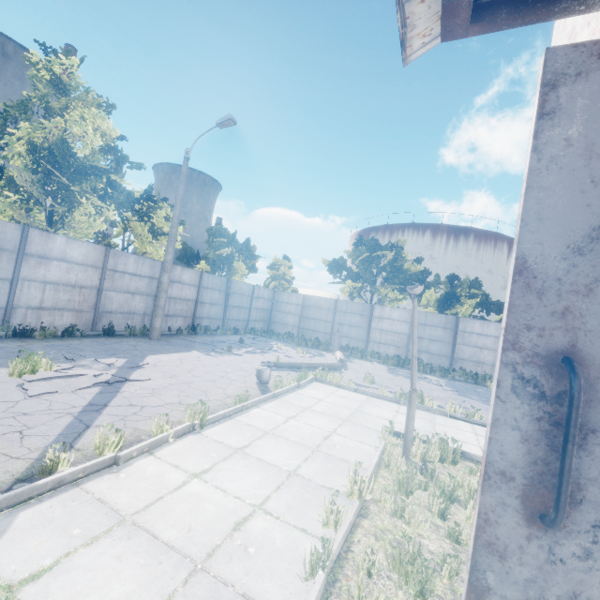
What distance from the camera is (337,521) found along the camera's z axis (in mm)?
3484

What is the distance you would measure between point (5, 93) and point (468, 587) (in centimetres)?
9098

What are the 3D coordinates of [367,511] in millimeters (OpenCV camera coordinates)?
(889, 2802, 3977)

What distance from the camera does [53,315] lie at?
11398 mm

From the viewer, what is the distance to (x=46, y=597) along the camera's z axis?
2301 millimetres

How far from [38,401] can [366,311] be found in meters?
20.0

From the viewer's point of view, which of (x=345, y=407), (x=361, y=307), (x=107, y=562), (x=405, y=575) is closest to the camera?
(x=107, y=562)

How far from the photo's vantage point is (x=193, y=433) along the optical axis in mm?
5340

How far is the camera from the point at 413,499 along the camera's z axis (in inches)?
175

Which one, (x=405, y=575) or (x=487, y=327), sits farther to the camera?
(x=487, y=327)

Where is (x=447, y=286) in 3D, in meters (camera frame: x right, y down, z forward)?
(13.18, -1.21, 26.78)

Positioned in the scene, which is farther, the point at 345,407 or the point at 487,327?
the point at 487,327

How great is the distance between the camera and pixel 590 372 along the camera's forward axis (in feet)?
2.53

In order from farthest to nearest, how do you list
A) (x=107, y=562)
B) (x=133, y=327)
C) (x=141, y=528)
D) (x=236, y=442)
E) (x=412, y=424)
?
(x=133, y=327)
(x=412, y=424)
(x=236, y=442)
(x=141, y=528)
(x=107, y=562)

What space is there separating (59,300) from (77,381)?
654 centimetres

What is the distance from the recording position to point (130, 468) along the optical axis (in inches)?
160

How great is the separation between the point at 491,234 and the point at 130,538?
93.9 metres

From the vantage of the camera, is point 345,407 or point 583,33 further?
point 345,407

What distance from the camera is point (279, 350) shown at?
1648cm

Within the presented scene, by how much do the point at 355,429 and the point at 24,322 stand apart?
38.9 ft

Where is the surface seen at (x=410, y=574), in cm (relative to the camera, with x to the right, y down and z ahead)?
(105, 262, 287)

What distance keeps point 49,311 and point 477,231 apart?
293 feet

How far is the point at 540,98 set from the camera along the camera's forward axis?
870 mm
